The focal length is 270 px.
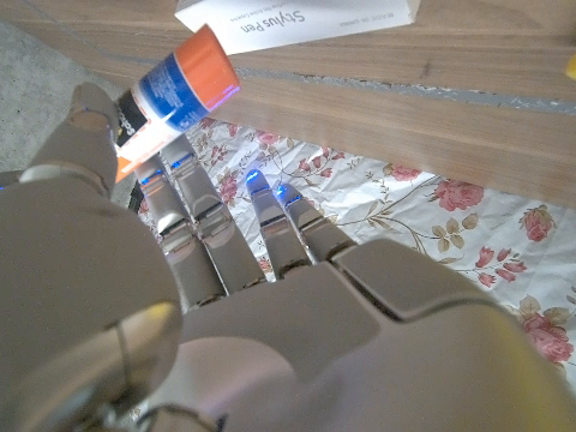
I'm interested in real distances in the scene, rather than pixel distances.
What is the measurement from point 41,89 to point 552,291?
98.3cm

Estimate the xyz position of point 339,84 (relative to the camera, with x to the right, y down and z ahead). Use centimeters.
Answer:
(5.1, -12.7, 29.9)

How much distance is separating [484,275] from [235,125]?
0.547 m

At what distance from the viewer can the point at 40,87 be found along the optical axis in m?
0.531

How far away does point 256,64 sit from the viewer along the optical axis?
1.021 feet

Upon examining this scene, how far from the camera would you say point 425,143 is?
377 millimetres

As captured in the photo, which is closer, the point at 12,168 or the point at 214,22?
the point at 214,22

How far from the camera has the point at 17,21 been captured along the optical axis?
17.09 inches

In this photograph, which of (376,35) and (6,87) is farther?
(6,87)

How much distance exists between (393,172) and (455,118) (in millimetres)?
226

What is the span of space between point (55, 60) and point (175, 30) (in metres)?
0.495

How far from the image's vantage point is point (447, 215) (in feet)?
1.576

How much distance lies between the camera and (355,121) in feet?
1.259

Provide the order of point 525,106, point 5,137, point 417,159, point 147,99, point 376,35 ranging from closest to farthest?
point 147,99 < point 376,35 < point 525,106 < point 417,159 < point 5,137

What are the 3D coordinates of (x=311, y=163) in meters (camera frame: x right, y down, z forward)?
(0.043, -0.099, 0.576)

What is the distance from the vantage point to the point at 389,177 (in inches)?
20.43

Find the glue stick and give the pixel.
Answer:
(172, 93)

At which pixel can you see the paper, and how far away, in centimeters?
(300, 18), 19.0 centimeters

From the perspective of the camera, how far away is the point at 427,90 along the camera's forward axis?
26.1cm
